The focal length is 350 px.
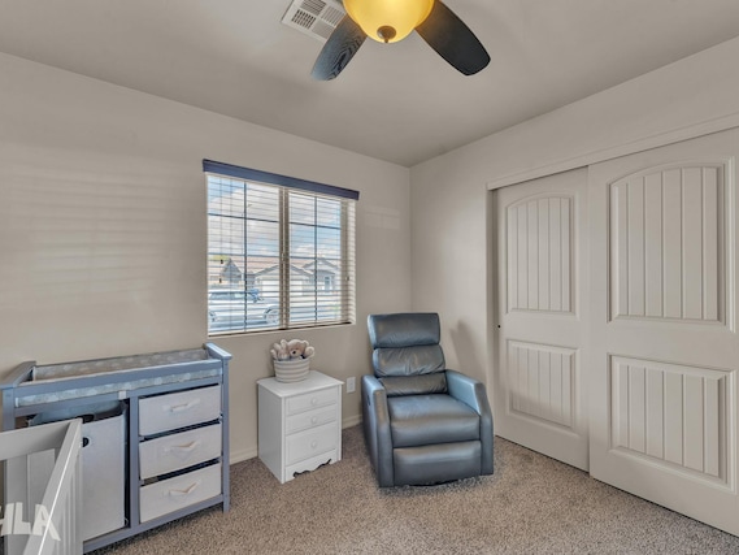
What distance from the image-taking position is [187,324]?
239 centimetres

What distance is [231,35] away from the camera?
172 cm

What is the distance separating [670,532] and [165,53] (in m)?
3.52

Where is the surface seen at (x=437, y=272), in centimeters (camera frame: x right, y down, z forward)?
(63, -5, 326)

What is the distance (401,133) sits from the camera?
2758 millimetres

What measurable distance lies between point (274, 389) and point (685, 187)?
269 cm

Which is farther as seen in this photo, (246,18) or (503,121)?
(503,121)

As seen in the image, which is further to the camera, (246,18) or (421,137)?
(421,137)

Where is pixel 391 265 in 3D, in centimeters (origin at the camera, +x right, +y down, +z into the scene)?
(22, -11, 340)

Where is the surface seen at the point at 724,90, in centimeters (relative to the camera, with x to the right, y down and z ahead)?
(175, -92, 166)

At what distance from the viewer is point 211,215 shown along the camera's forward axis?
2.50 metres

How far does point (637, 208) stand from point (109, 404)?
10.0 ft

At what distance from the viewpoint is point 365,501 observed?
204 centimetres

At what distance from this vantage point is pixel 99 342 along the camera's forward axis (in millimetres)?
2105

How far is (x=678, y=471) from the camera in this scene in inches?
72.7

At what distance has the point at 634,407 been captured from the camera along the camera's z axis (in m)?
2.02

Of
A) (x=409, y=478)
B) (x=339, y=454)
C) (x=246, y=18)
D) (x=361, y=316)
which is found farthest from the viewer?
(x=361, y=316)

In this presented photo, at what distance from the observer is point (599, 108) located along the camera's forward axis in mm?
2123

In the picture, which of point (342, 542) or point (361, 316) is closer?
point (342, 542)

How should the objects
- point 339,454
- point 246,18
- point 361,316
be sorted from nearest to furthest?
point 246,18 → point 339,454 → point 361,316

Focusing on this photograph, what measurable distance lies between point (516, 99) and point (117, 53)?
2.25 metres

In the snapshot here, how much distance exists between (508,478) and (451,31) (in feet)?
7.98

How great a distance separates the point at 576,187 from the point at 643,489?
6.11ft
